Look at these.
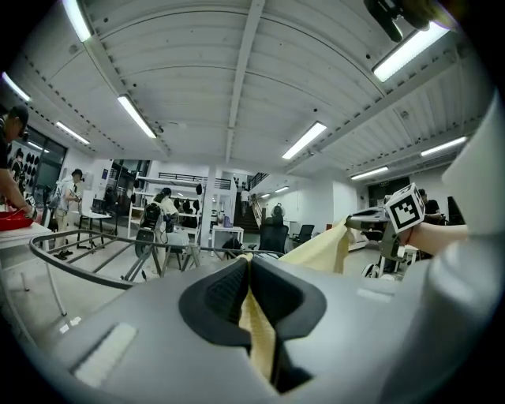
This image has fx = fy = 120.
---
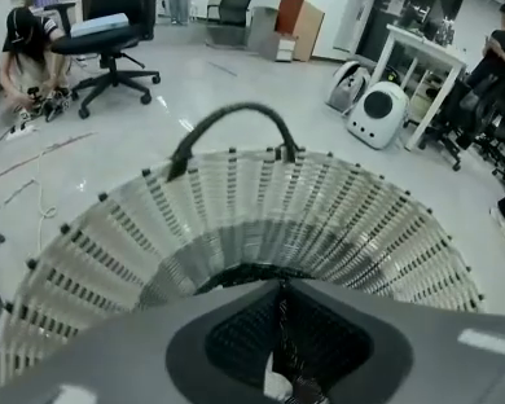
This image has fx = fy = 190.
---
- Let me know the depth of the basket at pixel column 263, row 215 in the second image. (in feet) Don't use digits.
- One foot
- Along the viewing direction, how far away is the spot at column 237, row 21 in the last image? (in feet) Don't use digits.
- Seven feet
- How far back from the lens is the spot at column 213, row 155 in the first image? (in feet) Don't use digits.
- Twelve feet
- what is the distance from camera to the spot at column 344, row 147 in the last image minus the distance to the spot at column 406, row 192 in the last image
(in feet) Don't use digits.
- Three feet
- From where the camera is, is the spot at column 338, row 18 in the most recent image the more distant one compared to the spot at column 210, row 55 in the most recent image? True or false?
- True
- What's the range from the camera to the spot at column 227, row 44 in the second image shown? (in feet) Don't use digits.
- Nine feet
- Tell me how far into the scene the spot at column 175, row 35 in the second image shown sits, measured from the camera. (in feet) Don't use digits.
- Eight feet
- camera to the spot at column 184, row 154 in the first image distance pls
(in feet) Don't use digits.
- Eleven feet
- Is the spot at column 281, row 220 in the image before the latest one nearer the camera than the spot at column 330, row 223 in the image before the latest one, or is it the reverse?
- The spot at column 281, row 220 in the image before the latest one
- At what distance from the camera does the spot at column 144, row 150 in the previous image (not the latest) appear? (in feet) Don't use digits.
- Ten feet
